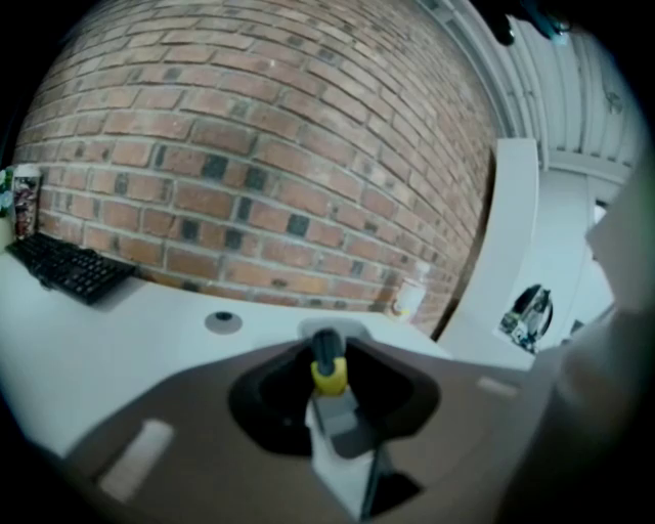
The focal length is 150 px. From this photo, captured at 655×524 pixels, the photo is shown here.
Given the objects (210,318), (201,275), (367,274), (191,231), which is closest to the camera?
(210,318)

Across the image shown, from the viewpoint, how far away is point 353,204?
1.070 feet

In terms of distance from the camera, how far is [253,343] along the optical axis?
18.9 cm

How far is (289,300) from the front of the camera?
0.34 metres

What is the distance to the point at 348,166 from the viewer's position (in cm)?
29.3

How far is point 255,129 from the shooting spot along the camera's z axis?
204 millimetres

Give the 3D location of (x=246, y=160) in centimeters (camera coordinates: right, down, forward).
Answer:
(-14.2, -17.7, 21.8)

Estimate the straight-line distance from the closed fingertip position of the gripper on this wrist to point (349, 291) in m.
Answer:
0.29

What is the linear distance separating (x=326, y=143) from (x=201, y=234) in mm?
293

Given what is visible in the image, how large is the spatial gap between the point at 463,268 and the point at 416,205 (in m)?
0.62

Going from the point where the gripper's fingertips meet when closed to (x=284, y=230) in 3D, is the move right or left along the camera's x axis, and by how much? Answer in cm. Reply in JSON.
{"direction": "left", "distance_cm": 9.3}

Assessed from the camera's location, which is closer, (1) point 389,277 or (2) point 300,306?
(2) point 300,306

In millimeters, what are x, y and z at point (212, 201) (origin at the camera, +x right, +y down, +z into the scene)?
(-199, -106, 218)

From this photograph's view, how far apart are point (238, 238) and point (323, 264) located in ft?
0.60

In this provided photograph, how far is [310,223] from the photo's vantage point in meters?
0.30

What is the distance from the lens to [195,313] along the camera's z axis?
0.19m

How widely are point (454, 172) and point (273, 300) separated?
760 millimetres

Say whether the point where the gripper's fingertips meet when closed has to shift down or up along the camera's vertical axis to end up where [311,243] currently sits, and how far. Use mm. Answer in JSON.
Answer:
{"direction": "up", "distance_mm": 94}

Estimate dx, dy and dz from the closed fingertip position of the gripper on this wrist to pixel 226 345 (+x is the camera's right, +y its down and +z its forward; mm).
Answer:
(-141, 55, 56)

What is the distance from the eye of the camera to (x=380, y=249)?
1.302 ft

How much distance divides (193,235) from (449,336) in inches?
44.49

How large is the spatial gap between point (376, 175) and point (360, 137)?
3.65 inches

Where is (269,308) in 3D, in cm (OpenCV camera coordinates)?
(-11.5, 9.0, 28.6)

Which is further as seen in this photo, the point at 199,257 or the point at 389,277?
the point at 389,277

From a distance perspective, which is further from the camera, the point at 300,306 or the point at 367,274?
the point at 367,274

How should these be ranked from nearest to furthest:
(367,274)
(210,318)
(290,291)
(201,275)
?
1. (210,318)
2. (201,275)
3. (290,291)
4. (367,274)

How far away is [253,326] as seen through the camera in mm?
219
